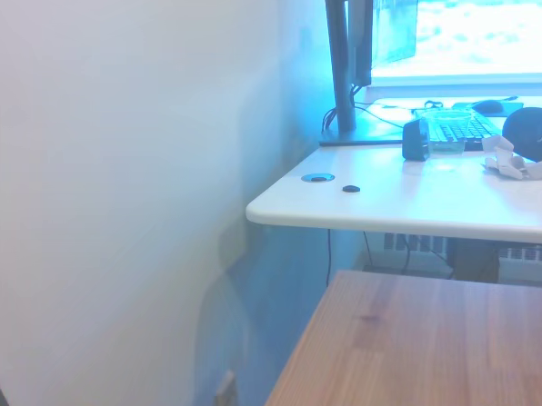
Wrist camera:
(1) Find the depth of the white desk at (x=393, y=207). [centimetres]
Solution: About 88.1 cm
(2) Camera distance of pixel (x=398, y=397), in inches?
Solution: About 18.5 in
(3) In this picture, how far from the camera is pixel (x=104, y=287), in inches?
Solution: About 25.5 in
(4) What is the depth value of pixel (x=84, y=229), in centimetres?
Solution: About 60.7 cm
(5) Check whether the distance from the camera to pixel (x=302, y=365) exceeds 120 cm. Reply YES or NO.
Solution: NO
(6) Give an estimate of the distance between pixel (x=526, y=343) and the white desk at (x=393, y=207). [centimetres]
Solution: About 37.4 cm
